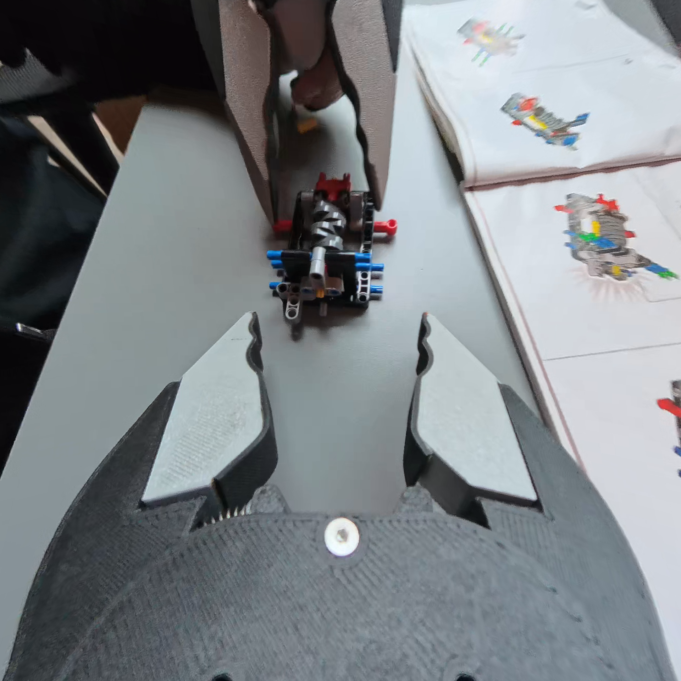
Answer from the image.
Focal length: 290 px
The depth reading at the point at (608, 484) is five inches.
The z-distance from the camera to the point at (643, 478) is five inches.
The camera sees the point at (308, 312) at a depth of seven inches.
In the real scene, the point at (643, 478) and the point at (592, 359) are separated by two inches, point to point.
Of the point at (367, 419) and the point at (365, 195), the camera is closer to the point at (367, 419).
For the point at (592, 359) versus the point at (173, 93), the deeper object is the point at (173, 93).
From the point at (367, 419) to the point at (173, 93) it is fourteen inches.
